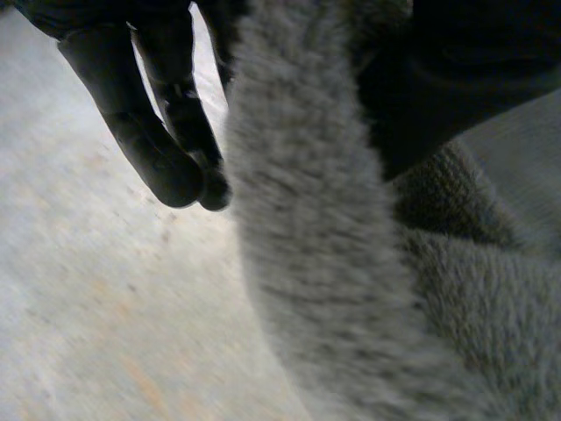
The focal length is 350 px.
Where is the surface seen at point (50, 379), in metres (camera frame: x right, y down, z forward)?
(-0.364, 0.261, 0.537)

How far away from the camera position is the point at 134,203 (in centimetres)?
65.4

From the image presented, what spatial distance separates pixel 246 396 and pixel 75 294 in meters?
0.346

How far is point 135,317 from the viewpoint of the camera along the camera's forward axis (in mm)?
560

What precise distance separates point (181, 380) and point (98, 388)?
0.437ft

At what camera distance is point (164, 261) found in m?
0.594

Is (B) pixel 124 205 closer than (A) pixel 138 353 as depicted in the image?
No

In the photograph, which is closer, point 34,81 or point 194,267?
point 194,267

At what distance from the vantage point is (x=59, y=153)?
0.736m

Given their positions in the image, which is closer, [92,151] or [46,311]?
[46,311]

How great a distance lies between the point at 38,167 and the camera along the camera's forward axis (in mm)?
725

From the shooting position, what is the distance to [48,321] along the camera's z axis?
578mm

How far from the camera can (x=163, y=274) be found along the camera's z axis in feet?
1.919

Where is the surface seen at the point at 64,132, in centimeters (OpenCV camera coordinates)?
(-48.2, -17.9, 75.9)

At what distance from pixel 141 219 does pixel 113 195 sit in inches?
3.54

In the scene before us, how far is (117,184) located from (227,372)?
41.9 centimetres

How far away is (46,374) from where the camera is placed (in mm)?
540
